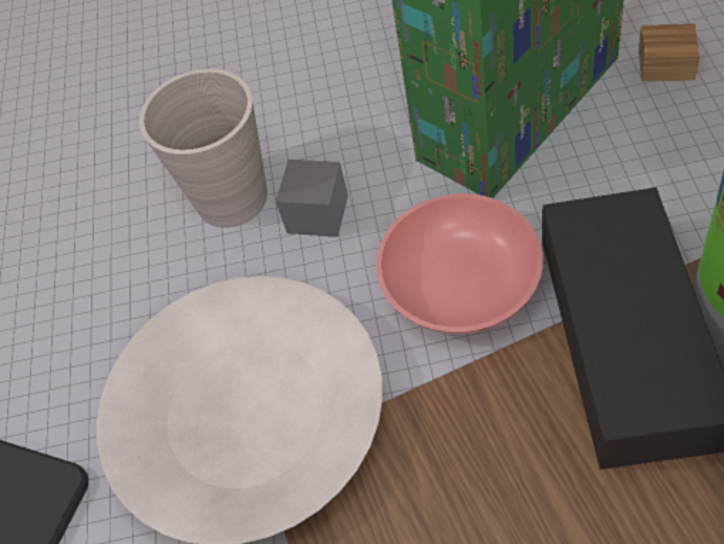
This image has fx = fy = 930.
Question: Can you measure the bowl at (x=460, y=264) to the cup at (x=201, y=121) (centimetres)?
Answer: 18.8

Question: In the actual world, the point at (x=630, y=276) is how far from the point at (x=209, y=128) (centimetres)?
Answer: 27.8

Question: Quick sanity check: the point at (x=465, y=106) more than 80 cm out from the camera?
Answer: nope

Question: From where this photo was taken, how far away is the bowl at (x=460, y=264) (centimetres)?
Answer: 55.6

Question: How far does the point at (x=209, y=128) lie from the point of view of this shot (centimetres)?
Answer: 59.6

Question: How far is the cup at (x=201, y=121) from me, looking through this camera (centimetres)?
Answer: 59.0

